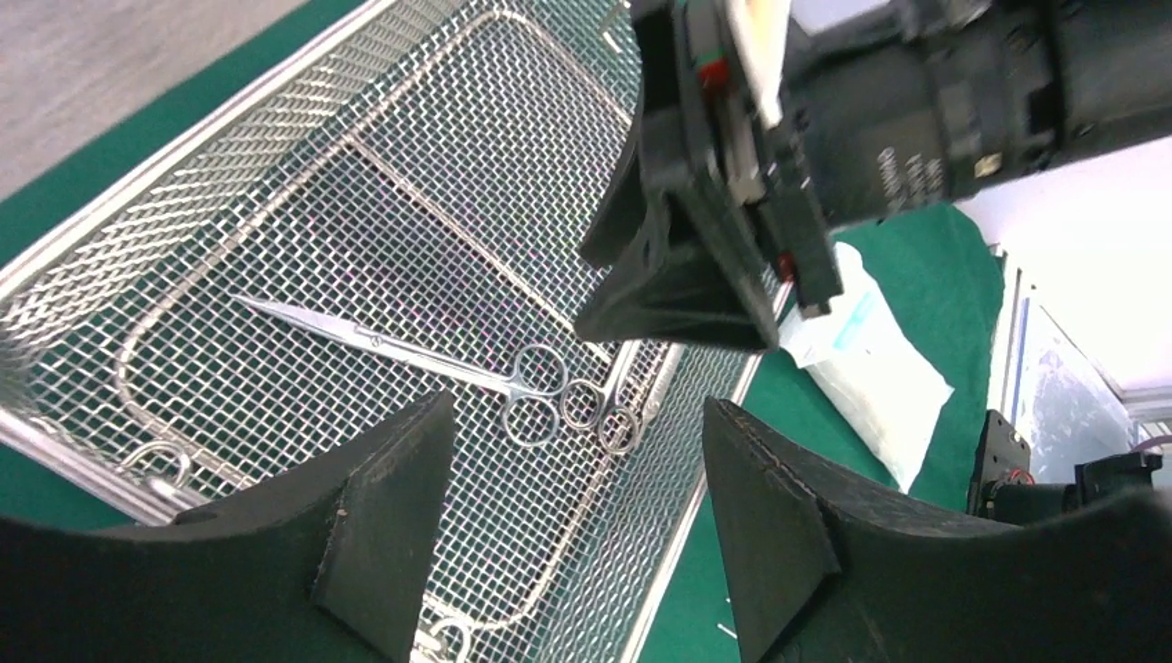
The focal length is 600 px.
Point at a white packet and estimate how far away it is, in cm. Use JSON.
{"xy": [885, 387], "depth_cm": 42.0}
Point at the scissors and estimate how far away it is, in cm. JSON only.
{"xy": [335, 328], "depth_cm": 26.8}
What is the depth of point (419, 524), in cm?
11.9
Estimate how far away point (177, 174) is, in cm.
20.4
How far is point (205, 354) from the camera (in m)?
0.24
